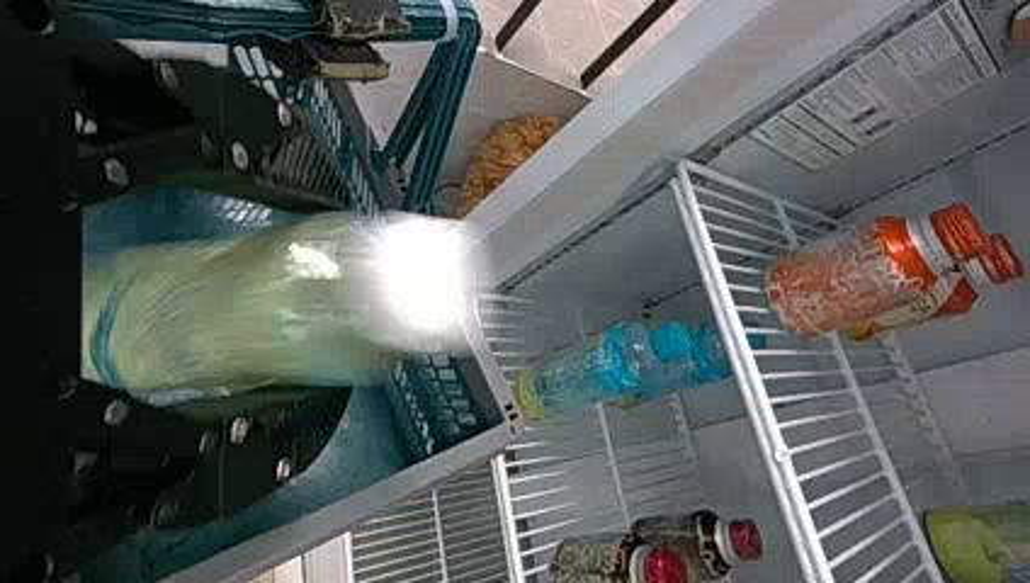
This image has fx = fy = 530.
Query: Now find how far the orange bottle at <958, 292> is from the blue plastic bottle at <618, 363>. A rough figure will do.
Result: 27 cm.
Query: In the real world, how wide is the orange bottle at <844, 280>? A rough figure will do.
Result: 6 cm.
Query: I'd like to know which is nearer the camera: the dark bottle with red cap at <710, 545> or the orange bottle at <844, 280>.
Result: The orange bottle.
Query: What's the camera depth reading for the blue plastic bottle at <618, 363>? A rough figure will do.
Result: 47 cm.
